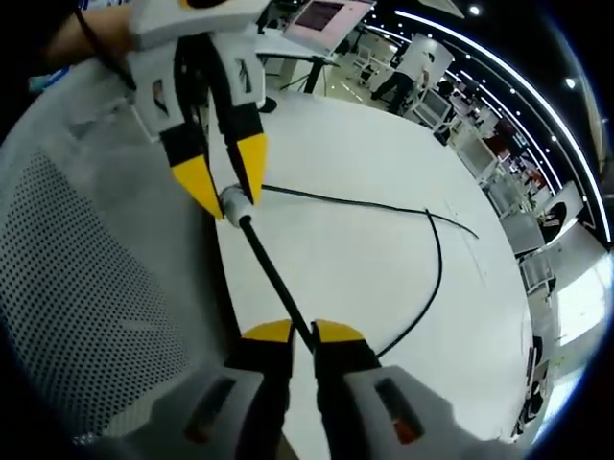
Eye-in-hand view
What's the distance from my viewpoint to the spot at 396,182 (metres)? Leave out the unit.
0.419

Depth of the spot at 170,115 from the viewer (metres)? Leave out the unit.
0.078

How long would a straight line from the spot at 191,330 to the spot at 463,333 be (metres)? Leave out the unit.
0.458

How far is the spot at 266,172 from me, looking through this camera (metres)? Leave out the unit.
0.309

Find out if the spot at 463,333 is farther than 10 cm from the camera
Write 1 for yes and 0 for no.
1

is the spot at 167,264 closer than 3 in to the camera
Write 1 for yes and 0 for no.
0

